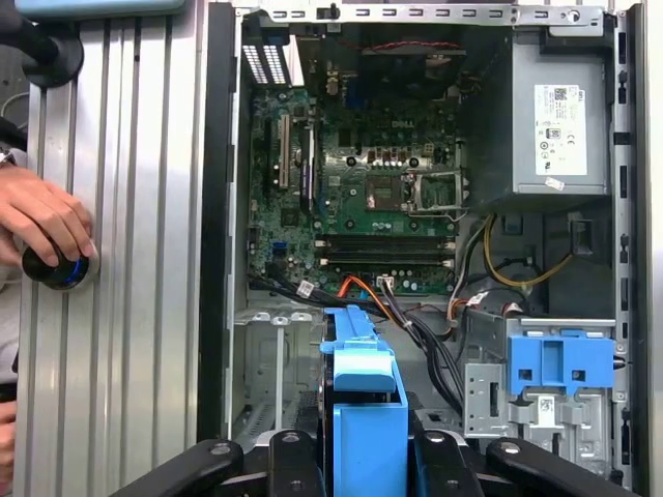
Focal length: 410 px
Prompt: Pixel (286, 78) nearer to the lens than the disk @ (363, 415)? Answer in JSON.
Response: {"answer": false}

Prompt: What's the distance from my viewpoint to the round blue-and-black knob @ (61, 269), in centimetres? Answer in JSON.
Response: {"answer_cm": 46.4}

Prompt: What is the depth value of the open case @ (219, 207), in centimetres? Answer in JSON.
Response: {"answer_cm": 33.2}

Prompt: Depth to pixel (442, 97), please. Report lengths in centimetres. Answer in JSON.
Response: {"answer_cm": 46.0}

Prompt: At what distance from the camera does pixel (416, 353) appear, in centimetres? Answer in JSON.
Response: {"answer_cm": 48.7}

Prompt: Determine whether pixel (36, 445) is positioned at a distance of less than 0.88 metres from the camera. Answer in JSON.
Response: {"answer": true}

